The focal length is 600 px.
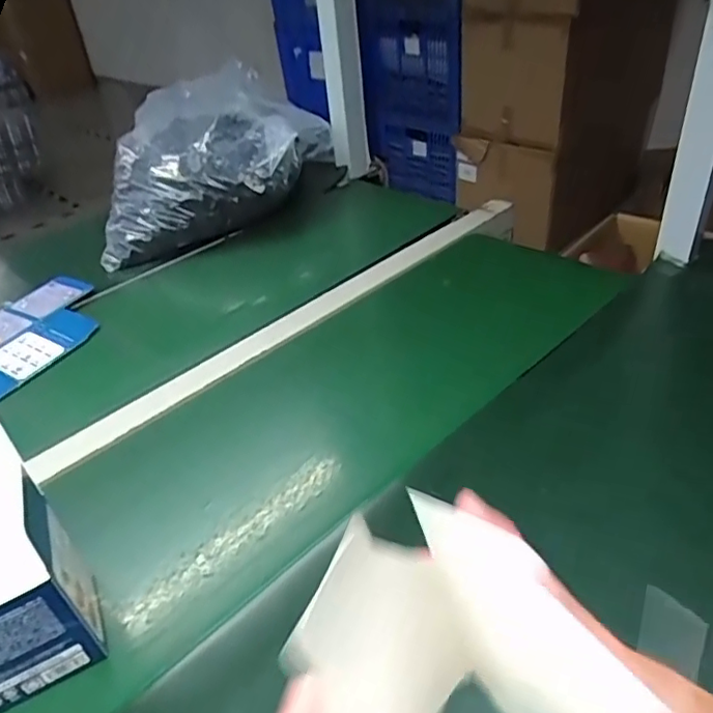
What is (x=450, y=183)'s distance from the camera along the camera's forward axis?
2.215 meters

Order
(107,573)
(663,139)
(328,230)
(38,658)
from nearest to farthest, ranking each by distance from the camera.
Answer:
(38,658) → (107,573) → (328,230) → (663,139)

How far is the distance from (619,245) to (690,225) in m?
0.146

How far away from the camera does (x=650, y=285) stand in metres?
0.705

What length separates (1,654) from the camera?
0.370 meters

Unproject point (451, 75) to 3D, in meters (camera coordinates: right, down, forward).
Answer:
(0.294, -0.872, 1.863)

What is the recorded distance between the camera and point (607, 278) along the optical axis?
0.747 m

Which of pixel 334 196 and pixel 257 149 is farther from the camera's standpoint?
pixel 334 196

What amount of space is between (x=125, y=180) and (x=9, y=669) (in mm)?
660

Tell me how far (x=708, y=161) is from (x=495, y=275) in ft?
1.873

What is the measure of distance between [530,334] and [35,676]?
0.688 metres

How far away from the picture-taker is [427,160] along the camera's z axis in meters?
2.139

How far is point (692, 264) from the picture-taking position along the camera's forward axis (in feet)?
2.318

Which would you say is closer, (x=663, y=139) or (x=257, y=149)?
(x=257, y=149)

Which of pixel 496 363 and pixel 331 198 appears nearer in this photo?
pixel 496 363

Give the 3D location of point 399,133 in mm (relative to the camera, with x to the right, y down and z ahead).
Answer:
(157, -817, 2200)

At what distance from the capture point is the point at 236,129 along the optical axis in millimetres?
896

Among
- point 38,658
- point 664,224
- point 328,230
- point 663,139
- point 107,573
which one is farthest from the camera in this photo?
point 663,139

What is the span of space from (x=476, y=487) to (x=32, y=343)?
538 millimetres

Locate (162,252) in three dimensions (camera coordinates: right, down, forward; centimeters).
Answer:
(-27.8, -14.9, 86.1)

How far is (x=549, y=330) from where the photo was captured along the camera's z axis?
84.7 cm

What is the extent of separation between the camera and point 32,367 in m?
0.682

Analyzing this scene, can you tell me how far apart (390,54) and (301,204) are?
1174 mm
